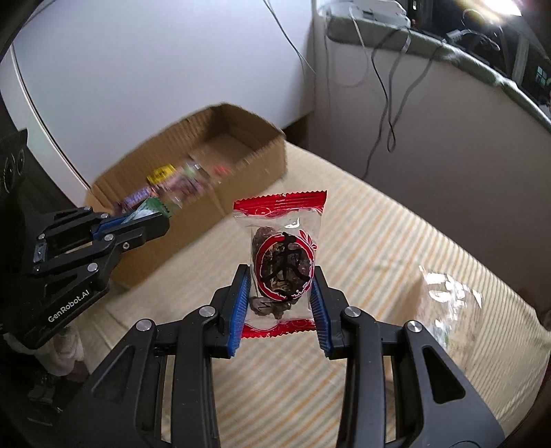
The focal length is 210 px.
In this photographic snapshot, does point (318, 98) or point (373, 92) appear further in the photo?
point (318, 98)

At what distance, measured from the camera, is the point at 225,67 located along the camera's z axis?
0.33m

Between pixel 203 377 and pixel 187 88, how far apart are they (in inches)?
16.07

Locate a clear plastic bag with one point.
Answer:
[447, 310]

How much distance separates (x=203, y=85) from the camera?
32.5 cm

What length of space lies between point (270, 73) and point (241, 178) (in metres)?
0.36

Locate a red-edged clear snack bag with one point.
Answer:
(281, 255)

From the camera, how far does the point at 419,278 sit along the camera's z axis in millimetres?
163

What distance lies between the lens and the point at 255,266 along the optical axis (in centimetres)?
10.2

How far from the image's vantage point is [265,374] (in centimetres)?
14.8

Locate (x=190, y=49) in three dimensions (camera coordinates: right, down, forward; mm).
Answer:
(-149, -290, 257)

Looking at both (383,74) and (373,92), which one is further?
(373,92)

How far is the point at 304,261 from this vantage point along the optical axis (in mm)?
102

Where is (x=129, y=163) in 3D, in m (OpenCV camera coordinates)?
(-0.222, -0.082, 0.257)

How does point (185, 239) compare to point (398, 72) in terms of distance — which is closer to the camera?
point (185, 239)

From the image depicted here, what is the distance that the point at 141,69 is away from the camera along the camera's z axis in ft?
0.72

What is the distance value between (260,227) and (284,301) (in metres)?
0.04

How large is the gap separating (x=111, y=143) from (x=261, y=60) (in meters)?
0.35

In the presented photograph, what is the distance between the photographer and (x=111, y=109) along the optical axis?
0.22 m
